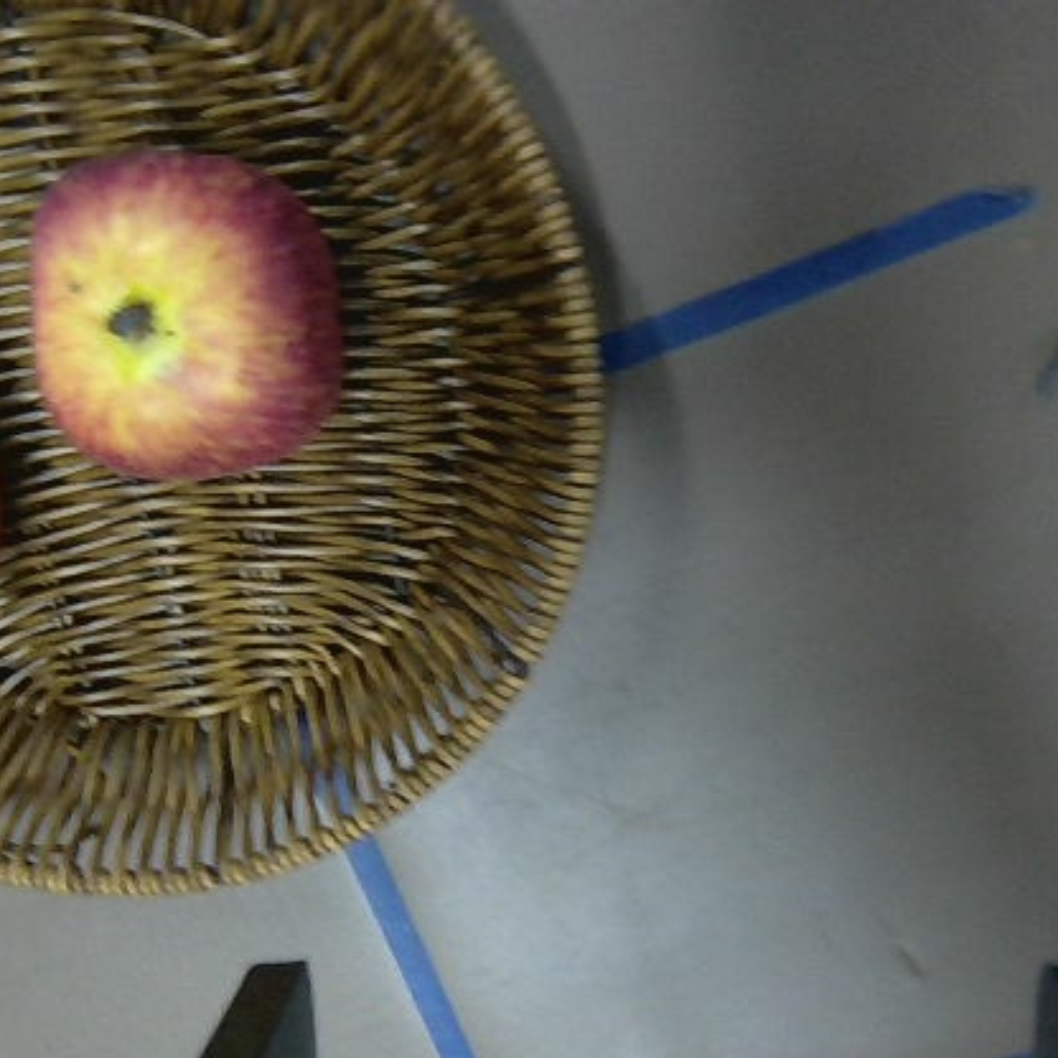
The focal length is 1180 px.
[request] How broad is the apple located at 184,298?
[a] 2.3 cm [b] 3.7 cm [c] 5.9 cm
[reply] c
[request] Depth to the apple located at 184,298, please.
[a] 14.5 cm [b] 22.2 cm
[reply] b
